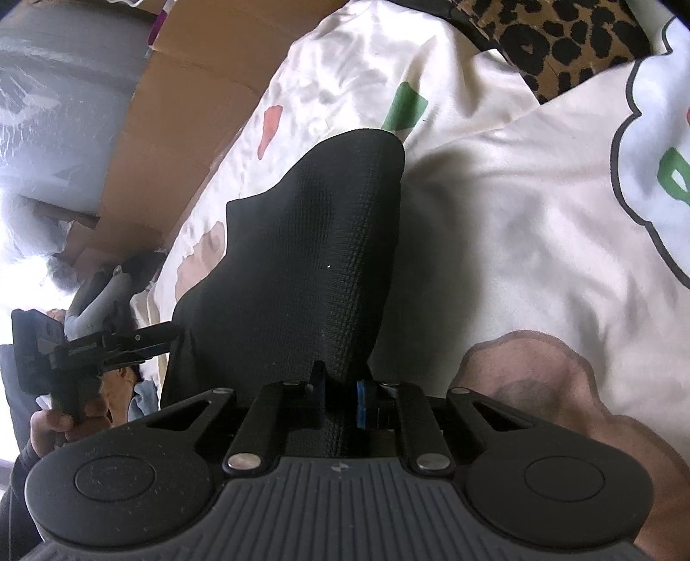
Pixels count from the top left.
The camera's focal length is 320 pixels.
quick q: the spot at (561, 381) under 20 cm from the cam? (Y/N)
Y
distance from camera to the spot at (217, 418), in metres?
The depth of the spot at (217, 418) is 0.070 m.
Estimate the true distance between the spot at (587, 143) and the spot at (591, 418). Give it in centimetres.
The vector from the spot at (587, 143) to the spot at (591, 418) has a length of 11.9 cm.
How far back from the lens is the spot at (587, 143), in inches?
The range from the camera to the spot at (587, 143) is 4.0 in.
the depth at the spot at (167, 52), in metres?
The range from the camera to the spot at (167, 52) is 0.329 m.
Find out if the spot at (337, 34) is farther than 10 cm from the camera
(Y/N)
Y
